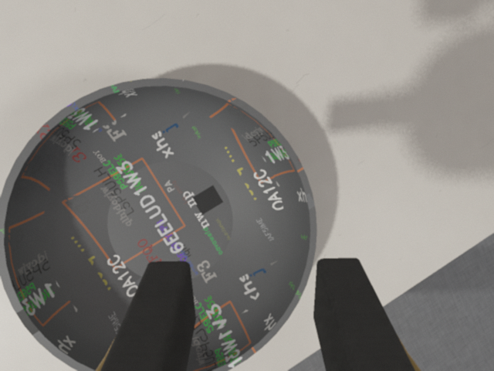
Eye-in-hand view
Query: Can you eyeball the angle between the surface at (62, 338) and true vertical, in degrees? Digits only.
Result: 6
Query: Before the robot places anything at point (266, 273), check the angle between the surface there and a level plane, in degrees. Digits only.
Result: 44
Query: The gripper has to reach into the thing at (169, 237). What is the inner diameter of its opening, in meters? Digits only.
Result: 0.170
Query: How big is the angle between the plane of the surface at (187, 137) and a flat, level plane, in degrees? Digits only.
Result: 33
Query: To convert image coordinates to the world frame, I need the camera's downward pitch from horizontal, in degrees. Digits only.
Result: 79
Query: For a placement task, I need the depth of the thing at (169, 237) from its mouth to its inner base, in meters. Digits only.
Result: 0.051
